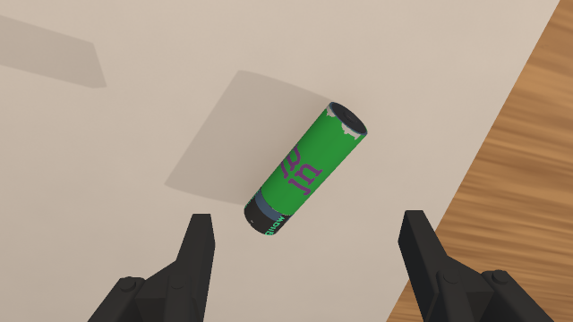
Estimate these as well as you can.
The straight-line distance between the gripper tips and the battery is 3 cm.
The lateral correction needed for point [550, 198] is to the right.
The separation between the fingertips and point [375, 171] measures 7 cm.
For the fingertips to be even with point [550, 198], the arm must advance 6 cm.
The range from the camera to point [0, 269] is 23 cm.
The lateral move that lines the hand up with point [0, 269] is 17 cm to the left.
